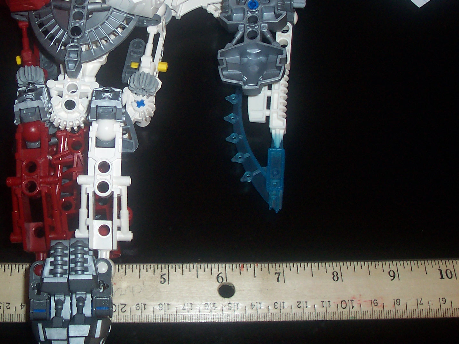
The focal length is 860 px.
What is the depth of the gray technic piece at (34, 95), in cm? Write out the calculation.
Endpoints: (30, 65), (33, 121)
Real span ≈ 2.5 cm
Span in the image = √((33 − 30)² + (121 − 65)²) = 56 px
Depth = focal length × real span / span in the image = 860 × 2.5 / 56 = 38.4 cm
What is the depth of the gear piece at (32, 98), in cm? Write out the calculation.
Endpoints: (30, 65), (34, 121)
Real span ≈ 2.5 cm
Span in the image = √((34 − 30)² + (121 − 65)²) = 56 px
Depth = focal length × real span / span in the image = 860 × 2.5 / 56 = 38.4 cm
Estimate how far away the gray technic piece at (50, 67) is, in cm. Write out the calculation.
Endpoints: (39, 49), (54, 80)
Real span ≈ 1.7 cm
Span in the image = √((54 − 39)² + (80 − 49)²) = 34 px
Depth = focal length × real span / span in the image = 860 × 1.7 / 34 = 43.0 cm
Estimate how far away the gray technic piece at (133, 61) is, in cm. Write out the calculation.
Endpoints: (138, 38), (126, 83)
Real span ≈ 2.3 cm
Span in the image = √((138 − 126)² + (83 − 38)²) = 47 px
Depth = focal length × real span / span in the image = 860 × 2.3 / 47 = 42.1 cm
